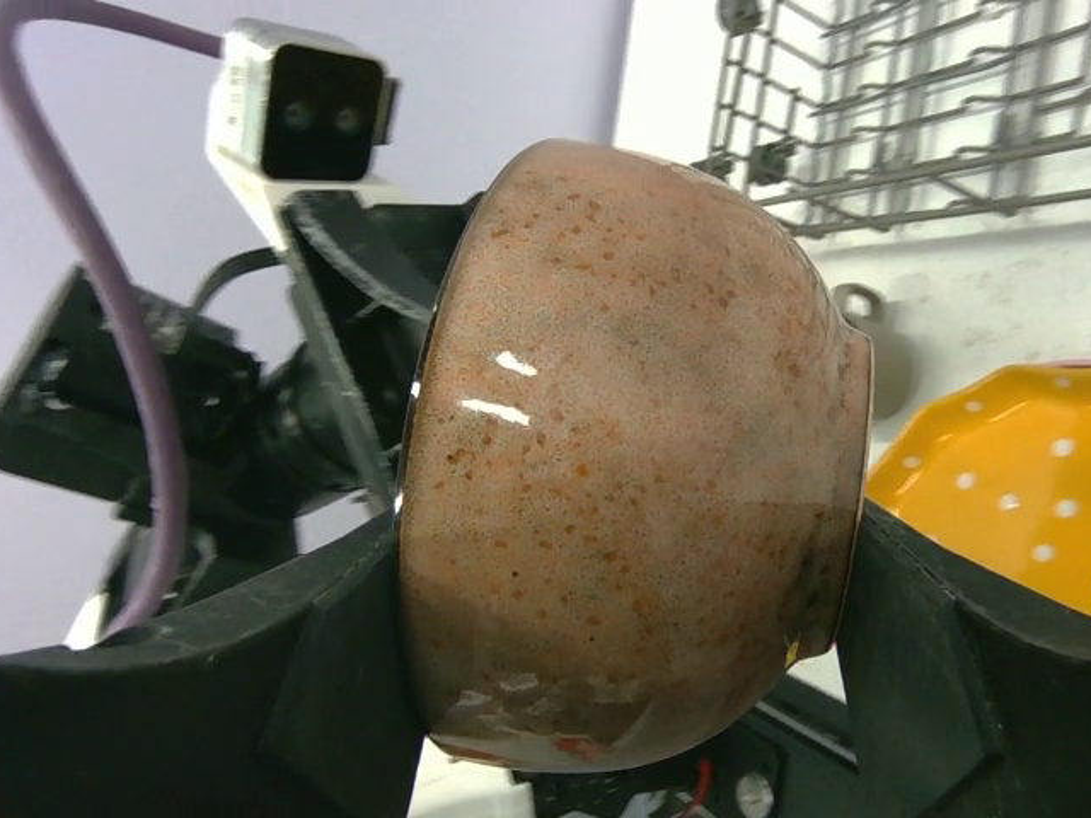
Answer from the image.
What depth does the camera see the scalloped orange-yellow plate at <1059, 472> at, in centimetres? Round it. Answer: 32 centimetres
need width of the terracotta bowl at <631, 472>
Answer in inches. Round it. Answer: 3 inches
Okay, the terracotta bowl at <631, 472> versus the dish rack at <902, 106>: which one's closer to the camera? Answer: the terracotta bowl
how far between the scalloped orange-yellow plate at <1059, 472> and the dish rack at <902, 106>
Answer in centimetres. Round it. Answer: 27 centimetres
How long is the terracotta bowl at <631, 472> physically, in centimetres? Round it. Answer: 10 centimetres
